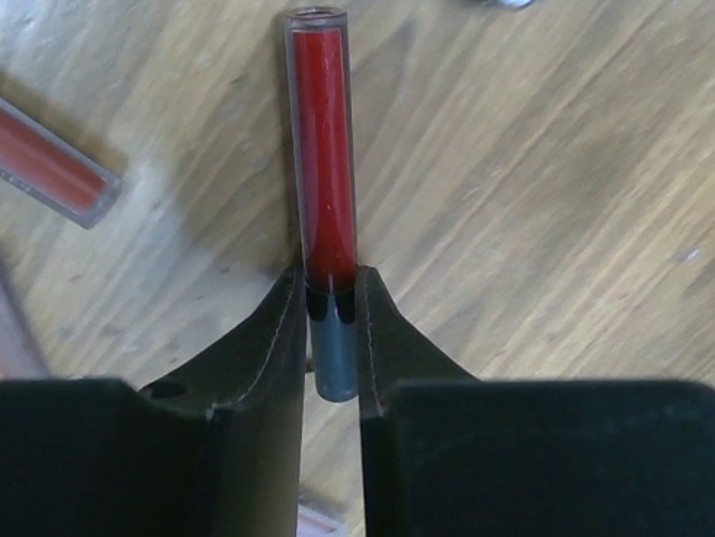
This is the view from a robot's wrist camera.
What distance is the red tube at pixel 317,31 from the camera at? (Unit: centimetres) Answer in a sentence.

The range from the camera to the red tube at pixel 317,31 is 11.3 centimetres.

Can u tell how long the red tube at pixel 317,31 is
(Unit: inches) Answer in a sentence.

At full length, the red tube at pixel 317,31 measures close to 2.6 inches.

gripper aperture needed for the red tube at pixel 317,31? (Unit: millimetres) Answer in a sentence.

To grasp the red tube at pixel 317,31, the gripper must open about 12 millimetres.

